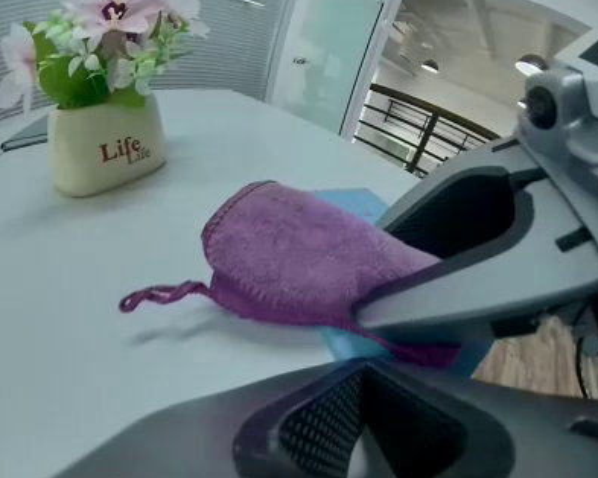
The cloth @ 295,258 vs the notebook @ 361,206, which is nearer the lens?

The cloth

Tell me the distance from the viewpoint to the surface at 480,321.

7.3 cm

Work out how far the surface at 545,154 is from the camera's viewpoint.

6.9 cm

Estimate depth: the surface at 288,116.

59.3 cm

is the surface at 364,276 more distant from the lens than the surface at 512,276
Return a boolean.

True

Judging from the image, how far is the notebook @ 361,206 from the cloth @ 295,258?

14.2 cm

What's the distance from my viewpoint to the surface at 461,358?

10.6 cm

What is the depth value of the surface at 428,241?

12.4 cm

